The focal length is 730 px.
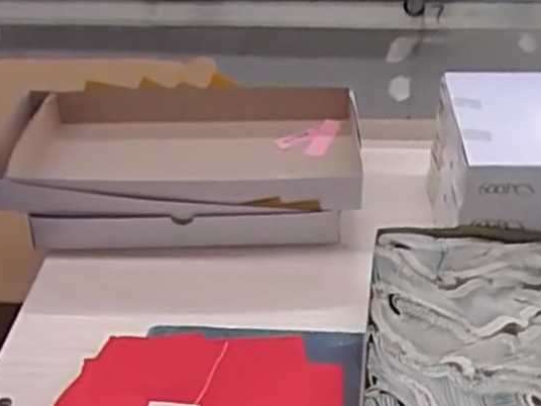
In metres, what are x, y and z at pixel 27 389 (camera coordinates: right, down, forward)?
(-0.179, 0.137, 0.535)

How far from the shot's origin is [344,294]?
24.02 inches

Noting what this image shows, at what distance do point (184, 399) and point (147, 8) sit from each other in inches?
32.01

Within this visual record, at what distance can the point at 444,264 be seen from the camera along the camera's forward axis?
563 millimetres

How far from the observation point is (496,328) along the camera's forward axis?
0.504 meters

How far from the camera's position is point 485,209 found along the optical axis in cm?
57.8

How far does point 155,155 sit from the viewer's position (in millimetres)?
743

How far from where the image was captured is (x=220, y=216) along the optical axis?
643mm

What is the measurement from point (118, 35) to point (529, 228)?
2.501 feet

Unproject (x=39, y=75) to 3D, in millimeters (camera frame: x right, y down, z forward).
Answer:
(-307, -170, 964)

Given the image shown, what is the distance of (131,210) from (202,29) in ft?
1.876

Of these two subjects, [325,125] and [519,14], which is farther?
[519,14]

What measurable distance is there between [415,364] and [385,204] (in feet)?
0.848

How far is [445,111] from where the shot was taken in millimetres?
681

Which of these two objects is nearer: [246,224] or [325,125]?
[246,224]

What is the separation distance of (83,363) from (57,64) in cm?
52.1

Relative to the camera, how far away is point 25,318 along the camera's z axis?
58.6cm

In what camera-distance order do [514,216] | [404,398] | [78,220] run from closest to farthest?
1. [404,398]
2. [514,216]
3. [78,220]

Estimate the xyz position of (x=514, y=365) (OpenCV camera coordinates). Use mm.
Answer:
(160, 106, 481)

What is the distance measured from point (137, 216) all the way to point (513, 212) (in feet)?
1.029

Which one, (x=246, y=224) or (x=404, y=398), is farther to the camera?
(x=246, y=224)

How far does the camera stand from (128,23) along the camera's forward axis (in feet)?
3.784

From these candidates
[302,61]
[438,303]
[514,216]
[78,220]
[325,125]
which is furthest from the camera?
[302,61]
